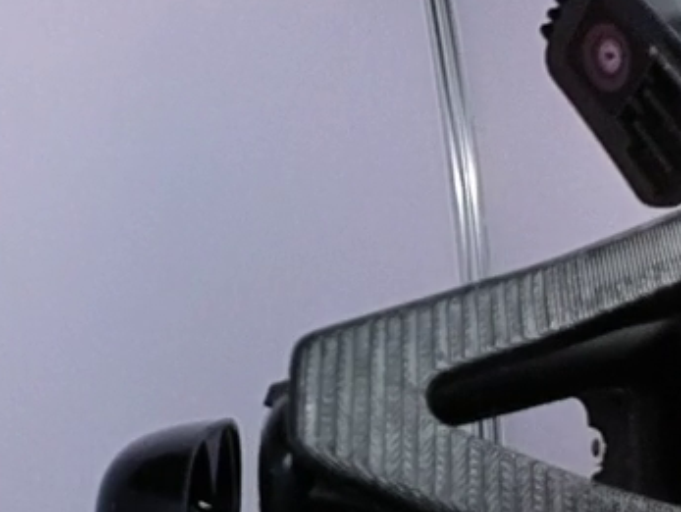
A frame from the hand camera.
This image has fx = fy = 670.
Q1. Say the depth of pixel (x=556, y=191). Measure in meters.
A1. The distance from the camera to pixel (x=556, y=191) is 0.821 m.

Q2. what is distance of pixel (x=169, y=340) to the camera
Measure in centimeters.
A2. Seen from the camera, pixel (x=169, y=340) lies at a depth of 65.9 cm.

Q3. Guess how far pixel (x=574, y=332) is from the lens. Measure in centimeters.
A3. In this image, the depth of pixel (x=574, y=332) is roughly 7.4 cm.

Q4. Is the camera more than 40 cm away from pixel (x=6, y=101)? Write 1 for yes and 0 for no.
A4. 1

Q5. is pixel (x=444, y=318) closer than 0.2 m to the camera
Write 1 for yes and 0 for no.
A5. 1

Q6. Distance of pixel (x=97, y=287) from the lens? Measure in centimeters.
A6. Pixel (x=97, y=287) appears at a camera distance of 61.8 cm.

